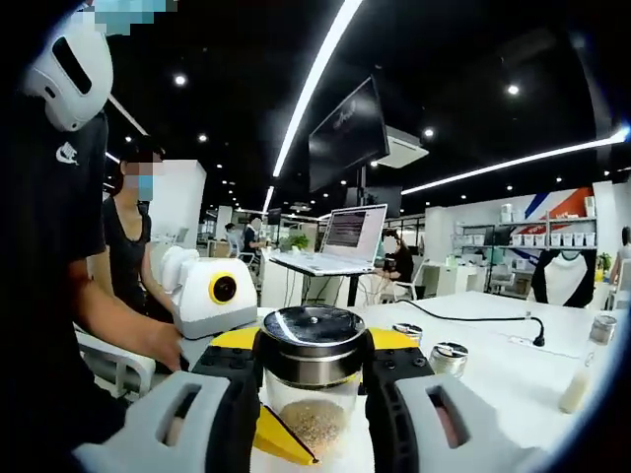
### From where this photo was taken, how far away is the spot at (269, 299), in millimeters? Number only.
2104

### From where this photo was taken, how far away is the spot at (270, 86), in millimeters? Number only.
2259

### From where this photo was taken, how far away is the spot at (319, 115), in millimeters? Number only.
2965

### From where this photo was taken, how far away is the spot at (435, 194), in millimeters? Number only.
4862

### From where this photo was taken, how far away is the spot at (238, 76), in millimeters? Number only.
2007

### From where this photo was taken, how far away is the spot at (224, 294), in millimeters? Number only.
150

